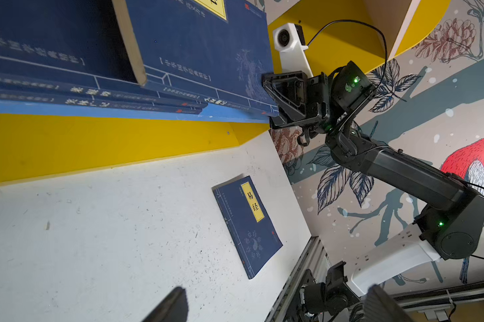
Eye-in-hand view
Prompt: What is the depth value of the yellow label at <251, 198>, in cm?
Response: 53.9

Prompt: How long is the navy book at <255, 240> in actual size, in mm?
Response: 184

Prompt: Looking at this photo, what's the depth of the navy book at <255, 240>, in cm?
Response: 50.0

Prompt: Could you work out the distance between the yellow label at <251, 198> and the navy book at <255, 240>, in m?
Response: 0.091

